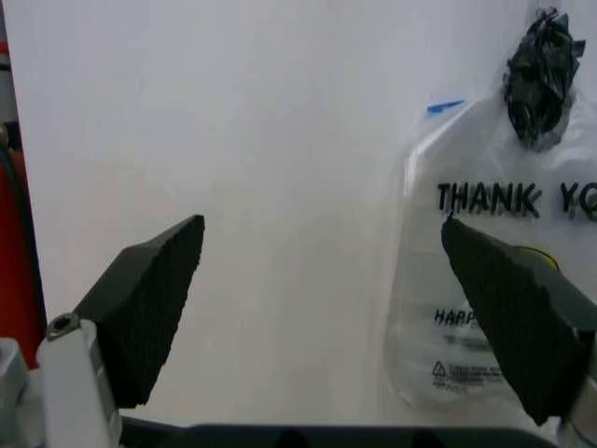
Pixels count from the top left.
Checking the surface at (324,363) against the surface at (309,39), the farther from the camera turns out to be the surface at (324,363).
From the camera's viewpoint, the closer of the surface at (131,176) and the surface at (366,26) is the surface at (366,26).
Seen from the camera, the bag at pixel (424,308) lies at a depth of 46.3 cm.
